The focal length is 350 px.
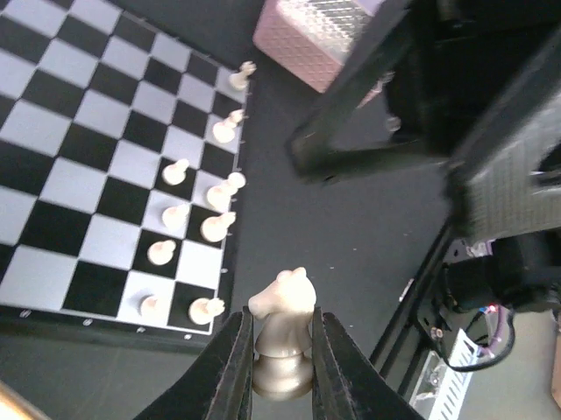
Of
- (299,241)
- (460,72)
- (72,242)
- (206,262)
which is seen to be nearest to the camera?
(460,72)

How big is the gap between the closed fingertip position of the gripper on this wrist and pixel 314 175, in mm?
47

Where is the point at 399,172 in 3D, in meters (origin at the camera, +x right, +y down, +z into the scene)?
(0.173, -0.058, 0.506)

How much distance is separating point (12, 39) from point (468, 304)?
1.685 ft

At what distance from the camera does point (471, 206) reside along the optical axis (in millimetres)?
61

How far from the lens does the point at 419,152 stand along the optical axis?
0.134m

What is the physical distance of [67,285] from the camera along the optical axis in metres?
0.204

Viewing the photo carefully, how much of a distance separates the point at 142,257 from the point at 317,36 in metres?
0.428

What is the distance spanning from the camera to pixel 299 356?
6.7 cm

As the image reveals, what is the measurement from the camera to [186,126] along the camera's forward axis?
0.966 ft

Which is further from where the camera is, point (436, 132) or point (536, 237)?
point (536, 237)

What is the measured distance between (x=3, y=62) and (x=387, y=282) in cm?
39.8

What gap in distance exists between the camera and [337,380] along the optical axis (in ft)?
0.194

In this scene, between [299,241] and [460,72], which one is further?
[299,241]

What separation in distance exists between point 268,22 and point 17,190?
12.52 inches

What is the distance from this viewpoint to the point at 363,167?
116 millimetres

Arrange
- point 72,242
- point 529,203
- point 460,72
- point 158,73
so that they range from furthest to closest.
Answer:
point 158,73
point 72,242
point 460,72
point 529,203

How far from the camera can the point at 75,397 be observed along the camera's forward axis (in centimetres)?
19.9

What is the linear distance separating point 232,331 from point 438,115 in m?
0.115

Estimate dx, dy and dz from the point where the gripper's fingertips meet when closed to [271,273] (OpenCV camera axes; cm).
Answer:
(-1.0, 2.2, 21.4)

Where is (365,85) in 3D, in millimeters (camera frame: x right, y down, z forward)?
(26, -40, 109)

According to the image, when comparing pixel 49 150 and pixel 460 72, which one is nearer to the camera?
pixel 460 72

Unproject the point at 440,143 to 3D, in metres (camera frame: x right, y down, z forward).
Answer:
(0.065, -0.028, 0.140)

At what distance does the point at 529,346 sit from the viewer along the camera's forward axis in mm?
553

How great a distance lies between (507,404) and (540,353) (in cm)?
16.7

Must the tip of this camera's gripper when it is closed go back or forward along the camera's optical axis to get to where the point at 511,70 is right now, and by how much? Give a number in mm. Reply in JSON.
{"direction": "forward", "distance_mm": 23}

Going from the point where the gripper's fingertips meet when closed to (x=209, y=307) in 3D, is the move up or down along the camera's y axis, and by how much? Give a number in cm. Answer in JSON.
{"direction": "down", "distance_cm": 2.9}
